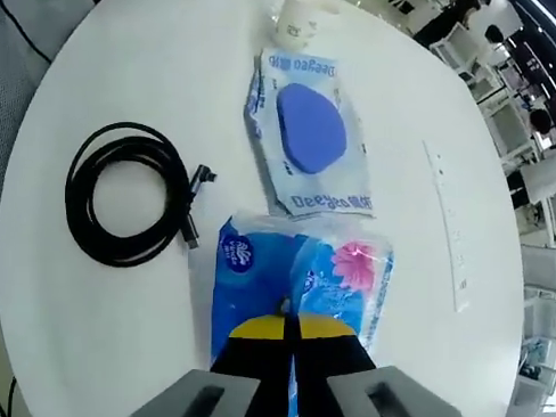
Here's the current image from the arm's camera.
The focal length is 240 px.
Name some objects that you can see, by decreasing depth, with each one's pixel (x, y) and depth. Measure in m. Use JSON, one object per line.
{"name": "white chair", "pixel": [459, 49], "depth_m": 1.765}
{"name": "white ruler", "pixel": [446, 186], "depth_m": 0.357}
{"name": "white wet wipes pack", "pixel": [307, 129], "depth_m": 0.240}
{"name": "coiled black cable", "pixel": [156, 152], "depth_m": 0.170}

